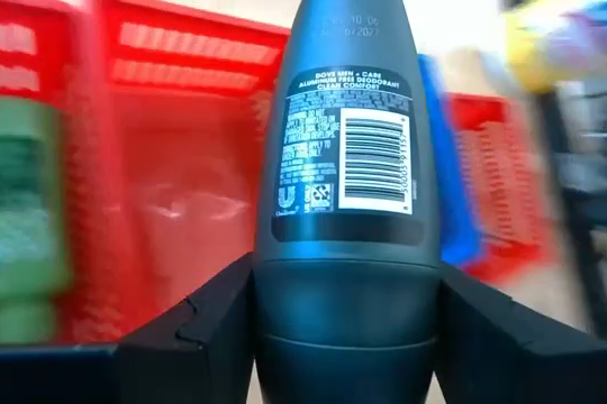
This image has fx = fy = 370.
Operator: Shove the grey deodorant bottle located at (345, 202) away from the green tube: does it go right or left in this picture?
Robot: right
Operator: In a depth map where nearer surfaces are rendered brighter, which of the grey deodorant bottle located at (345, 202) or the green tube would appear darker?
Robot: the green tube
Operator: Would the left-right distance between the green tube and the grey deodorant bottle located at (345, 202) start shrinking if the green tube rolled toward the right of the picture?
Robot: yes
Operator: If the camera fired its flash, would the green tube catch more of that light than the grey deodorant bottle located at (345, 202)?
Robot: no
